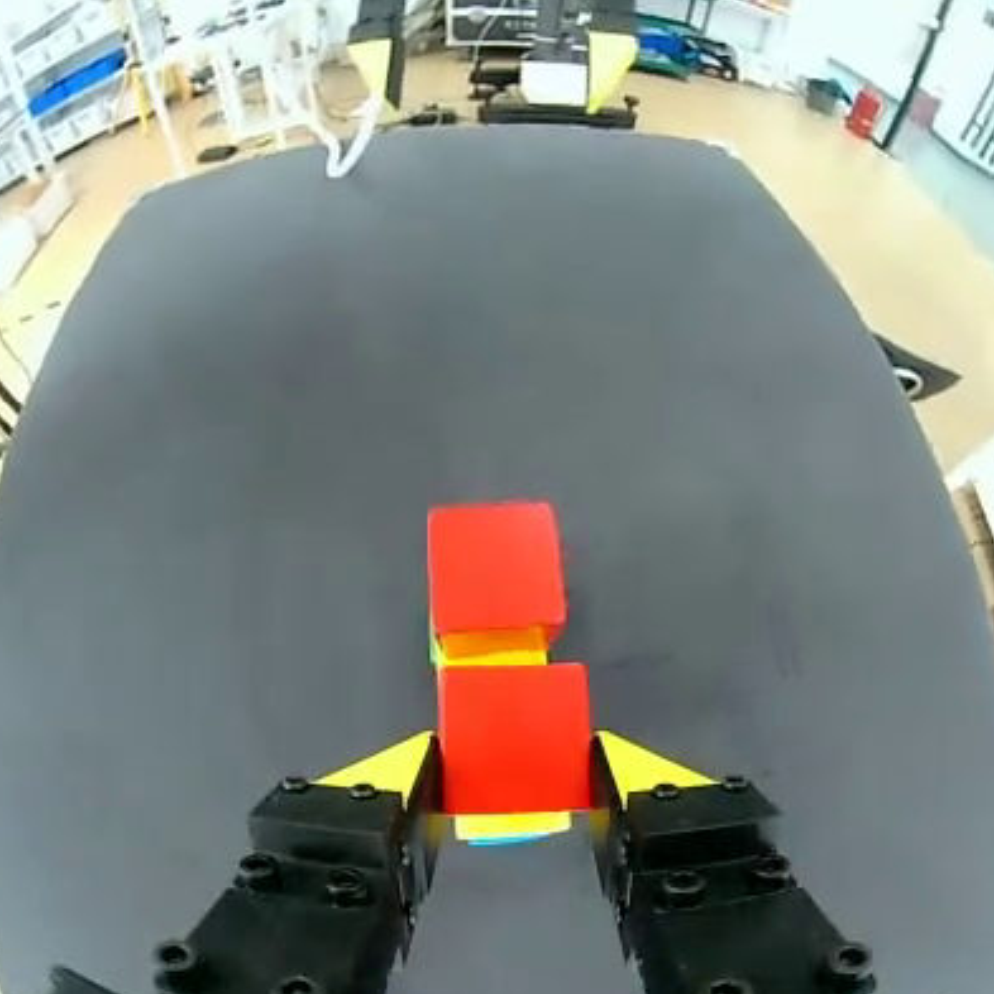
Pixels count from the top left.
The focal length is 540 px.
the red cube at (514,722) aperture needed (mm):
29
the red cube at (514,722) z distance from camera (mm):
101
